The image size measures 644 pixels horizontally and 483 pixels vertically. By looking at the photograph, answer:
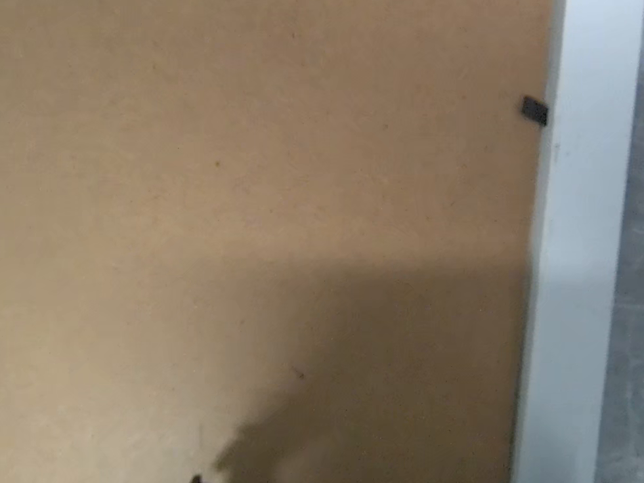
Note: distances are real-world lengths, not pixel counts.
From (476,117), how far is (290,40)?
4.5 centimetres

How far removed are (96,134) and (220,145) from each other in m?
0.027

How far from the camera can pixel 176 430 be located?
0.106 m

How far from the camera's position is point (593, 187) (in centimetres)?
8.9

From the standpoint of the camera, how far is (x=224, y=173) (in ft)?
0.346

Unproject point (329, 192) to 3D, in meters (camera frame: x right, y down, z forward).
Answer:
(0.003, -0.010, 0.102)

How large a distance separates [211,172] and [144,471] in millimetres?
66

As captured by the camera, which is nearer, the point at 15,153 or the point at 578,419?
the point at 578,419

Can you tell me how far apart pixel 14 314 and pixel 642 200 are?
15.7 cm

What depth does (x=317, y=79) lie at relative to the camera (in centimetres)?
10.3

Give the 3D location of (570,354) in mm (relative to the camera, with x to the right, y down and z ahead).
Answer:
(56, 24, 90)

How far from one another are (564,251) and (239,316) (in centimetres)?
7.5

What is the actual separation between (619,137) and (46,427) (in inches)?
5.60

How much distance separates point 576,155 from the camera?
90 mm

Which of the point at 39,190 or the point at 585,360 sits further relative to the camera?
the point at 39,190

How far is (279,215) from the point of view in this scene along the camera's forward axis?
0.104m

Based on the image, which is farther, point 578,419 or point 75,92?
point 75,92

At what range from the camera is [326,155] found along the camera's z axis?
10.2cm

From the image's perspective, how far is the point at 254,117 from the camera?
0.343ft

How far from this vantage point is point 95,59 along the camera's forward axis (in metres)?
0.109

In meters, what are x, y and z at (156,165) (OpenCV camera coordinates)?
(-0.035, -0.016, 0.108)
